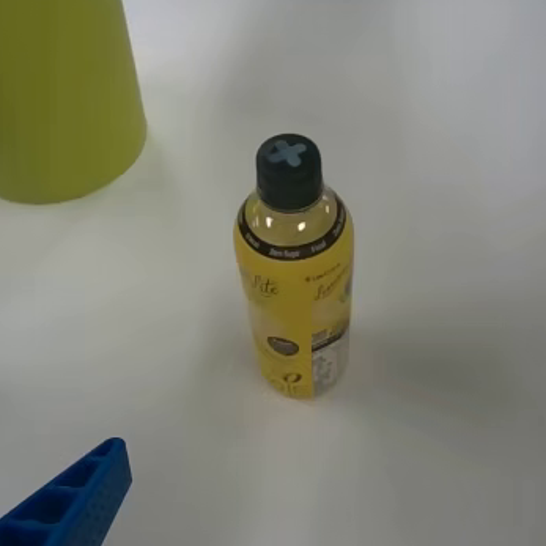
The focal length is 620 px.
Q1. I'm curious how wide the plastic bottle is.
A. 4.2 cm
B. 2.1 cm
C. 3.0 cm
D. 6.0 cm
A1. D

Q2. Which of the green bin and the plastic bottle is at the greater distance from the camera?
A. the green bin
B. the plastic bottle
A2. A

